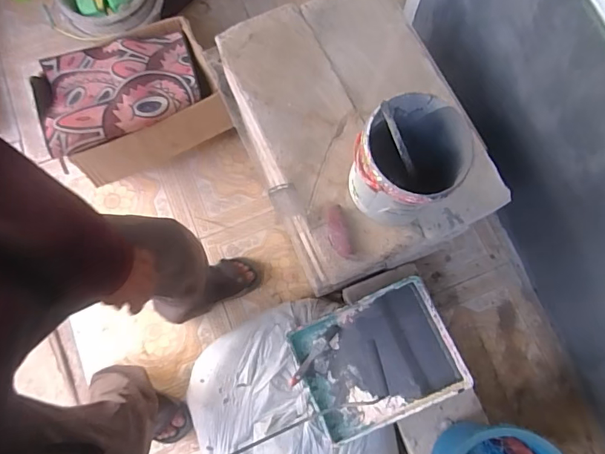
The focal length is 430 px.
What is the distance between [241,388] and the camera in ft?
3.452

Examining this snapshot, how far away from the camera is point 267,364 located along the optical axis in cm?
106.3

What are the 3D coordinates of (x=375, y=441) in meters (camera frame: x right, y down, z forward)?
(0.172, 0.507, 1.017)

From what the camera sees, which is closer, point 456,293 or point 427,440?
point 427,440

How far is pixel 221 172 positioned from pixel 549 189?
0.896 m

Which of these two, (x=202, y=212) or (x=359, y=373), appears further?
(x=202, y=212)

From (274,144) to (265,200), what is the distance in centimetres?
41.7

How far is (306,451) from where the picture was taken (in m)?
1.007

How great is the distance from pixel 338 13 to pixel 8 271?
83.3cm

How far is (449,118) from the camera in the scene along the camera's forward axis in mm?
727

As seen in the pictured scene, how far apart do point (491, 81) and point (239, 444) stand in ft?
3.661

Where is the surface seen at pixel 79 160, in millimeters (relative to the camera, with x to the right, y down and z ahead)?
(-585, -175, 1127)

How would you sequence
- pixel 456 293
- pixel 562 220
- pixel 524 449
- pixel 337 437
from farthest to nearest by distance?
pixel 456 293 → pixel 562 220 → pixel 337 437 → pixel 524 449

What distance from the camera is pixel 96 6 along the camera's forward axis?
118.3 cm

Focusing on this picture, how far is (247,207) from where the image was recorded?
128.1 centimetres

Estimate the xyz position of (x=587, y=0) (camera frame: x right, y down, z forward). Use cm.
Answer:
(49.7, -39.5, 75.1)

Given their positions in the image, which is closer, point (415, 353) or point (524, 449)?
point (524, 449)

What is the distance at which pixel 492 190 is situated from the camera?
88.1 cm

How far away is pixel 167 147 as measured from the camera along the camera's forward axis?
118.7 cm

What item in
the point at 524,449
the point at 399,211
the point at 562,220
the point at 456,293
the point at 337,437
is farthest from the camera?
the point at 456,293

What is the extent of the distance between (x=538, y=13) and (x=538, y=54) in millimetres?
93

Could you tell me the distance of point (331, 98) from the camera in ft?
3.009

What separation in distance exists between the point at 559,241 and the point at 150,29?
1.254 meters
